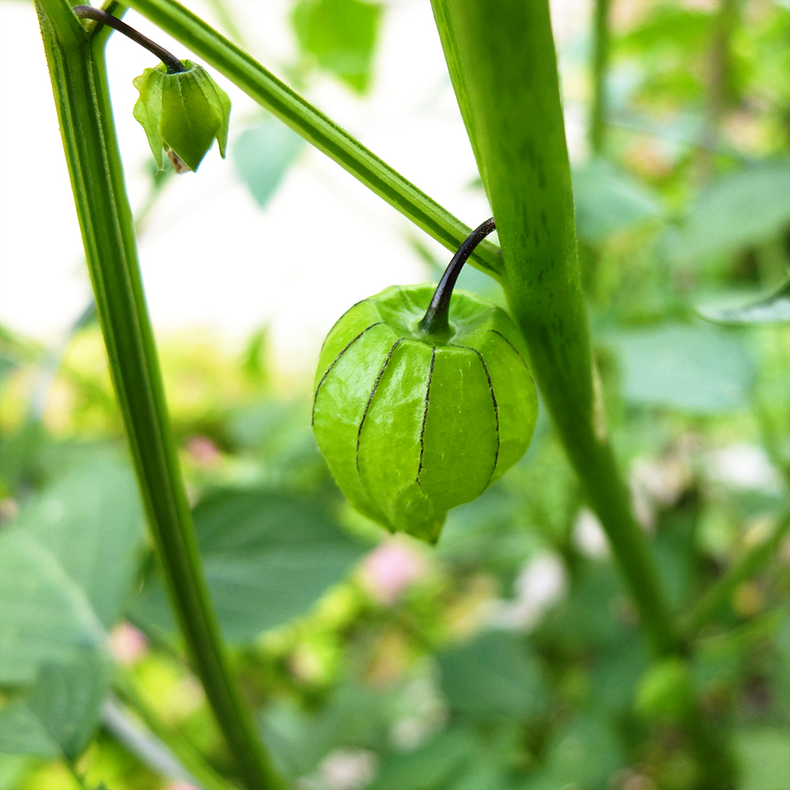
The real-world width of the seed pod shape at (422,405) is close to 1in.
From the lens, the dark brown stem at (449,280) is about 4in away.
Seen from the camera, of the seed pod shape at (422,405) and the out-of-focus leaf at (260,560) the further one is the out-of-focus leaf.
